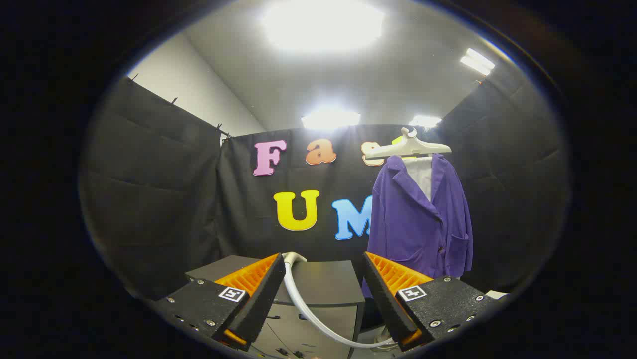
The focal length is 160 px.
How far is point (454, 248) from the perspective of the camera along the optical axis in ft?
1.230

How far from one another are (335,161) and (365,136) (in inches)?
13.66

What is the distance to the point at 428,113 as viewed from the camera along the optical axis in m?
2.555

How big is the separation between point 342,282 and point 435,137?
1338 mm

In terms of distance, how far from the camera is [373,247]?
48.5cm

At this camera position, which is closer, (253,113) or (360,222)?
(360,222)

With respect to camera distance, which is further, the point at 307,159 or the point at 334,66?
the point at 334,66

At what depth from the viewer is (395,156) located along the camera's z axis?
1.743ft

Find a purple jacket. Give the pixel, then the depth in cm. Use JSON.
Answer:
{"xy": [420, 219], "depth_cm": 44.6}

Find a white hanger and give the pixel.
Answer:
(408, 146)

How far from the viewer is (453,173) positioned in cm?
46.9

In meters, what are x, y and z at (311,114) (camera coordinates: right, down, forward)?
(-0.206, -1.416, 2.568)

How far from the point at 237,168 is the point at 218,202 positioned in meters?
0.316

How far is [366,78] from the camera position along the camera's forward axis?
1732 millimetres

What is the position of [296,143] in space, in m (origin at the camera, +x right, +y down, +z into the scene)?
(-0.201, -0.372, 1.193)

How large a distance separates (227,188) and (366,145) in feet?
3.525

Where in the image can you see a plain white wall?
(199, 94)

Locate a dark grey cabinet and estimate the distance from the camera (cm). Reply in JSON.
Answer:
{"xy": [318, 289], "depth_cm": 33.3}

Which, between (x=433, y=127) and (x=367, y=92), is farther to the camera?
(x=367, y=92)

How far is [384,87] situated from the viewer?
190.3 cm

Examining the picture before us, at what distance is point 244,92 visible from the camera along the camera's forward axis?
5.290ft
